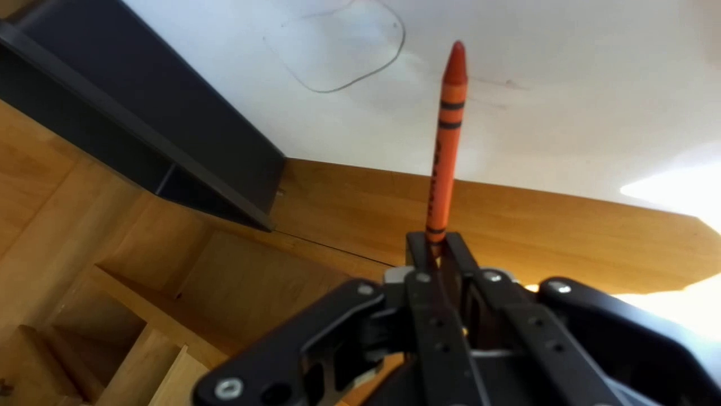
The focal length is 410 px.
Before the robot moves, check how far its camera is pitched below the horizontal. approximately 19°
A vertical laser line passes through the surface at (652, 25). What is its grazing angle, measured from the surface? approximately 88°
